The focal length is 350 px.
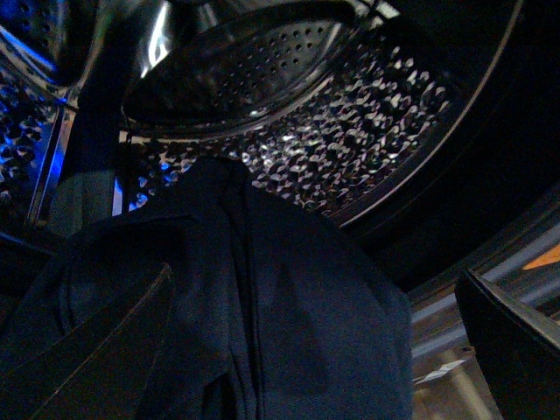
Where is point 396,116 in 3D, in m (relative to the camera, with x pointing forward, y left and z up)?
(0.450, -0.151, 0.127)

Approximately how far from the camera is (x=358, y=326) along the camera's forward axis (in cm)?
22.9

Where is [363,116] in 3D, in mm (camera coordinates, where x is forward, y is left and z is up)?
(479, -115, 135)

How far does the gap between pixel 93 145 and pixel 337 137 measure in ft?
1.071

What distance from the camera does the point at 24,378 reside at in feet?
0.201

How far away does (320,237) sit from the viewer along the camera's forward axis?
11.17 inches

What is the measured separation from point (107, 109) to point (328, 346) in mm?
478

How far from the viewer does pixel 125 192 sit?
46.3 centimetres

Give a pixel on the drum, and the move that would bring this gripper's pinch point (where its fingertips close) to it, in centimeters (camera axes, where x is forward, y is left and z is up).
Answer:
[350, 122], offset (38.5, -8.9, 14.7)

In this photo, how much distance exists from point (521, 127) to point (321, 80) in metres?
0.385

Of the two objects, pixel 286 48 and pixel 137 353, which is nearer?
pixel 137 353

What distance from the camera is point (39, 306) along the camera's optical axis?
0.639ft

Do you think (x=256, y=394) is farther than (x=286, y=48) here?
No

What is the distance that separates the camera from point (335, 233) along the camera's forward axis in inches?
11.84

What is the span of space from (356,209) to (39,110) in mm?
413

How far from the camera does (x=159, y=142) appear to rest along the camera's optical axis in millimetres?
545

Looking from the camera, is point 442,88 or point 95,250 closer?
point 95,250

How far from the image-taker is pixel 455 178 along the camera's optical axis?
248mm
